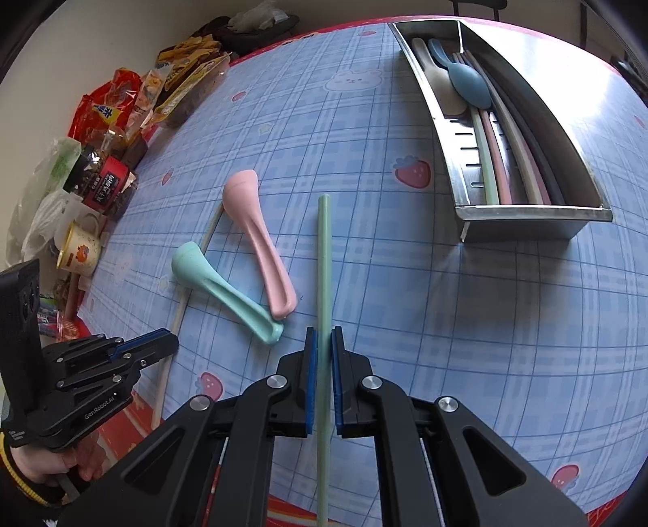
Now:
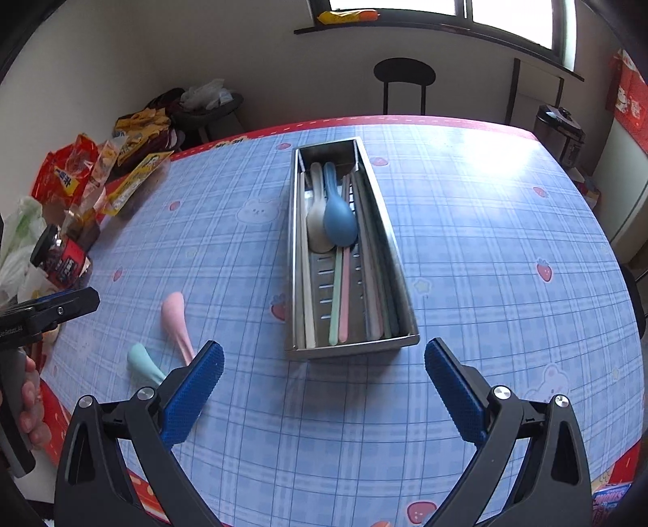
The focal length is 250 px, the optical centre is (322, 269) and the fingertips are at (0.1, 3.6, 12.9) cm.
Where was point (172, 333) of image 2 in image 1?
[239, 219]
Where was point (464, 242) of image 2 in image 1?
[597, 139]
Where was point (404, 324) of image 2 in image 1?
[585, 195]
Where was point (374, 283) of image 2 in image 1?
[526, 150]
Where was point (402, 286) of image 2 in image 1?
[570, 146]
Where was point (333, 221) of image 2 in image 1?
[464, 80]
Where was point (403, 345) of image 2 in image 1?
[590, 219]
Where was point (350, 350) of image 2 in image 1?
[531, 214]
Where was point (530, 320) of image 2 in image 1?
out of view
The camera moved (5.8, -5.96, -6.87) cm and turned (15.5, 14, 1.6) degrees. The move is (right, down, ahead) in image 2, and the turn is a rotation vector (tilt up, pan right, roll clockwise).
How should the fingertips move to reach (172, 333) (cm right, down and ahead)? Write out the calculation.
Match in image 1: (239, 219)
Lens distortion: too large to triangulate
Depth by eye ≈ 22.9 cm
Right of the camera ≈ -16.2 cm
Down from the camera ≈ 7.0 cm
From the fingertips = (right, down, depth) - fingertips = (-16.2, 7.0, 22.9) - (0.1, 3.6, 12.9) = (-16.3, 3.4, 10.0) cm
If I closed now, would that point be between the fingertips? no
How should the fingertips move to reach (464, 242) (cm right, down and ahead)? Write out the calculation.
Match in image 1: (597, 139)
Lens distortion: too large to triangulate
Depth by eye ≈ 24.3 cm
Right of the camera ≈ 15.8 cm
Down from the camera ≈ -3.0 cm
From the fingertips = (right, down, depth) - fingertips = (15.8, -3.0, 24.3) - (0.1, 3.6, 12.9) = (15.7, -6.6, 11.4) cm
If I closed now, would that point be between the fingertips? no
